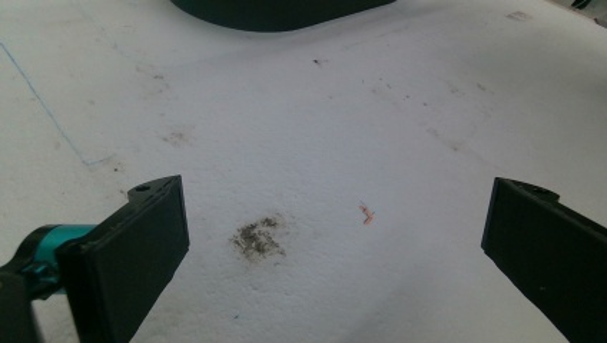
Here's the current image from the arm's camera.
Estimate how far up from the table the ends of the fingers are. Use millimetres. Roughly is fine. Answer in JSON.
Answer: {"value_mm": 39}
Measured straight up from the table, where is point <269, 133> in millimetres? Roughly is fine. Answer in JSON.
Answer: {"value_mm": 0}
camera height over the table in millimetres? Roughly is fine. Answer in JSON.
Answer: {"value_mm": 125}
